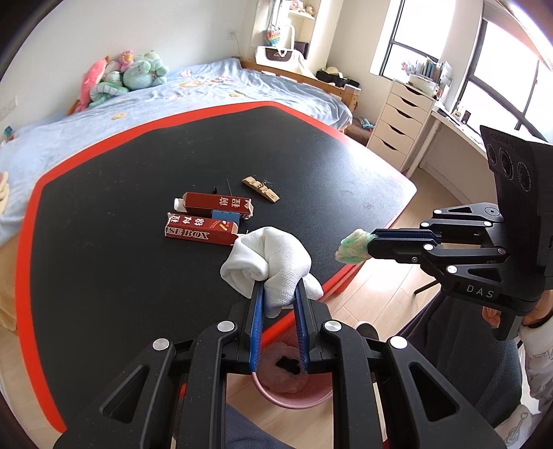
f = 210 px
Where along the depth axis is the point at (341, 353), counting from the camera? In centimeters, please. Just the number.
6.2
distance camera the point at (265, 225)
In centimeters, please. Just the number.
24.8
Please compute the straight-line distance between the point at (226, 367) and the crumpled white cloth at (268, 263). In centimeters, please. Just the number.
6.3
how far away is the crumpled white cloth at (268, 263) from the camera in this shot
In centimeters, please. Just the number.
11.8
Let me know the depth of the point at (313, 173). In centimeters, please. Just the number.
33.5
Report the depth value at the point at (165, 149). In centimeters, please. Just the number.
32.5
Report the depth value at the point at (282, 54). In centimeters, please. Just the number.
127.6
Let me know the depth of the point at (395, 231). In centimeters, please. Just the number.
15.3
